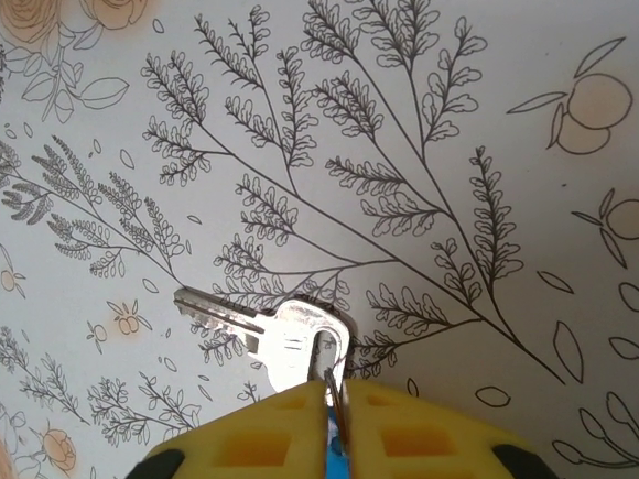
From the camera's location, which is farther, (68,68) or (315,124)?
(68,68)

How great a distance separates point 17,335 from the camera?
0.537 feet

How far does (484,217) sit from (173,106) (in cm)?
8.2

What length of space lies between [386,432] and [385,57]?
0.07 metres

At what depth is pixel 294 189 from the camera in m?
0.10

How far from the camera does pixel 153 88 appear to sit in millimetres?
115

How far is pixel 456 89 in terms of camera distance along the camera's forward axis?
80mm

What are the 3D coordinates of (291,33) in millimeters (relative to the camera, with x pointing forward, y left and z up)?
(94, 6, 45)

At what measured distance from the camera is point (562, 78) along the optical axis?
0.236 ft

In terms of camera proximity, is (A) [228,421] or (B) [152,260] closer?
(A) [228,421]

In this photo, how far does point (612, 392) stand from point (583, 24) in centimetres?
6.4

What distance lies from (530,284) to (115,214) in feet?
0.37

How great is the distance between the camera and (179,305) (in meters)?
0.12

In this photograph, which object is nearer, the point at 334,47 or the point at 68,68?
the point at 334,47

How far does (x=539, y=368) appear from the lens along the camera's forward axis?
0.263 feet

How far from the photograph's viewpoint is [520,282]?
79 millimetres

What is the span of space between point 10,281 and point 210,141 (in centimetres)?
10.9

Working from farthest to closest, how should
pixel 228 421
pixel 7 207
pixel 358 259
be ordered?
1. pixel 7 207
2. pixel 358 259
3. pixel 228 421

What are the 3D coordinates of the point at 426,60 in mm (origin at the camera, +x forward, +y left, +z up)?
(82, -21, 35)

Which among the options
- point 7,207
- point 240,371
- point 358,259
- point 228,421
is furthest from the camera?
point 7,207

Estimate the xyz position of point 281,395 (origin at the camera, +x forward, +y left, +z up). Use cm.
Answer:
(8.2, 0.7, -3.0)

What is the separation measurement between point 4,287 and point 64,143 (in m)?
0.07

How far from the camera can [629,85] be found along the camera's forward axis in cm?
6.8
